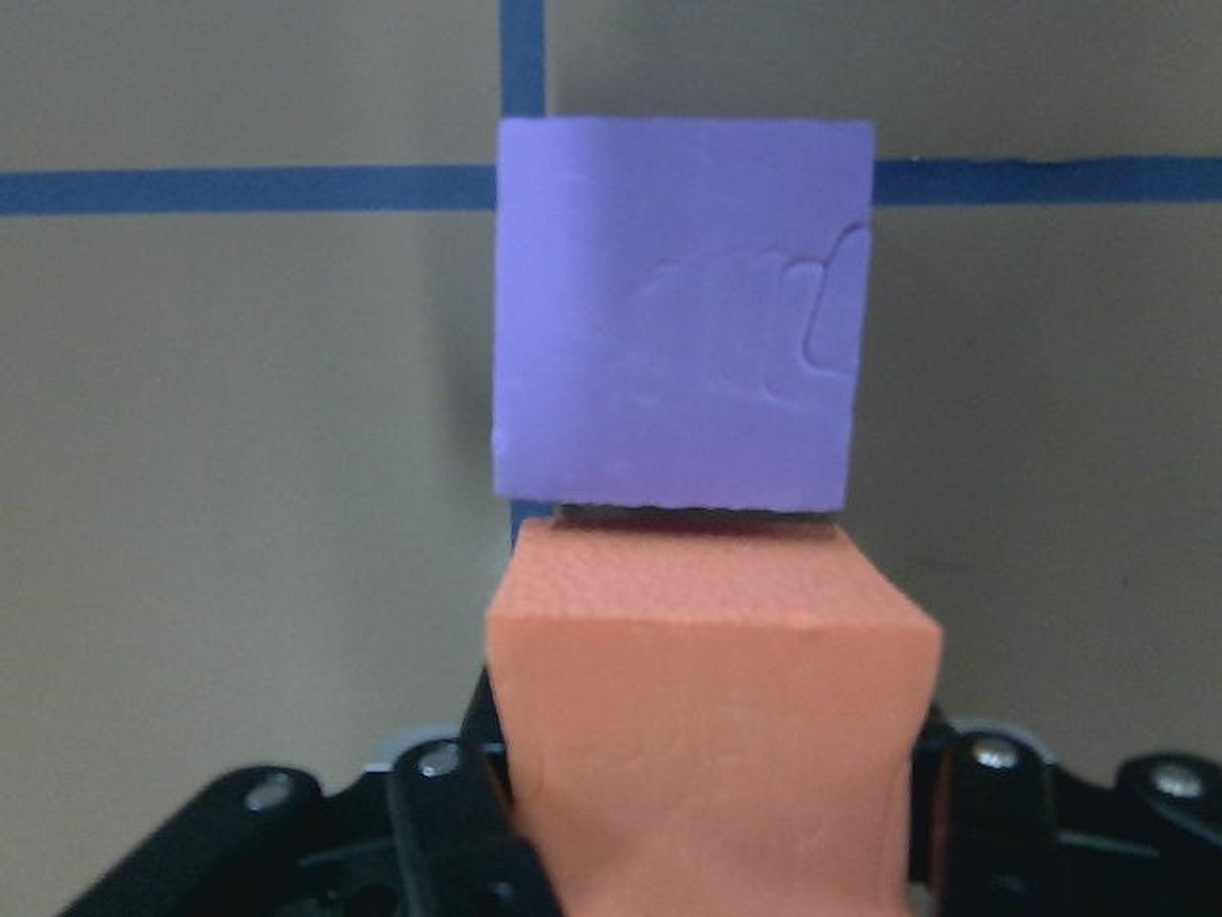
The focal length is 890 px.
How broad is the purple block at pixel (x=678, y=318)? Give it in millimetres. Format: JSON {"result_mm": 58}
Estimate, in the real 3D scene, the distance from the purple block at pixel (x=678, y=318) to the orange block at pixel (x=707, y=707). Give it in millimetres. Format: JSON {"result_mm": 59}
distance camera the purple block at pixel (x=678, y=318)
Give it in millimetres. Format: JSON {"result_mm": 140}
